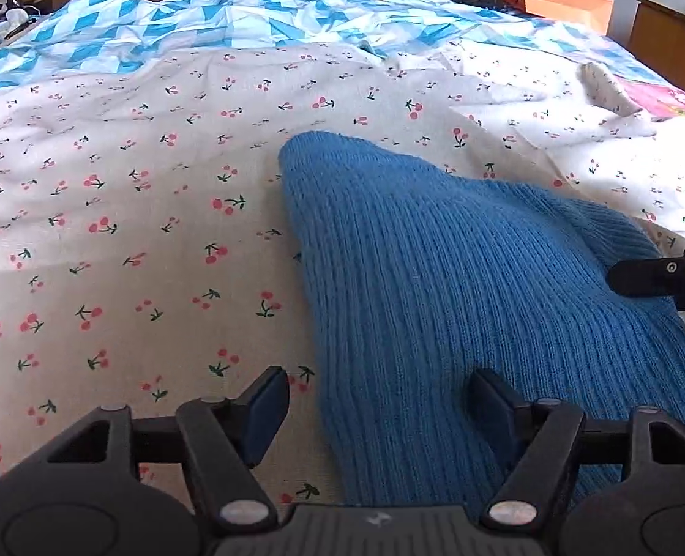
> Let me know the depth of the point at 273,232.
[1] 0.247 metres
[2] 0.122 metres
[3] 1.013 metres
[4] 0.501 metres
[1]
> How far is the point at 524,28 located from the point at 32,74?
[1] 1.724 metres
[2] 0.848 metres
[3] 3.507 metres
[2]
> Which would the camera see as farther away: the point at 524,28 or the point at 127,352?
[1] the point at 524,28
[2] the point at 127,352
[1]
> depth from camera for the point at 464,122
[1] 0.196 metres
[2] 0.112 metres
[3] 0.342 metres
[3]
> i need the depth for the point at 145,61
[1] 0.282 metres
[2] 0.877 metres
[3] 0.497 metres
[3]
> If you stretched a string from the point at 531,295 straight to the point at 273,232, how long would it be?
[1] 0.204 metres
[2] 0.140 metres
[2]
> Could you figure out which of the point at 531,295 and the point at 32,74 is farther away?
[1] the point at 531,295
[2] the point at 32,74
[2]
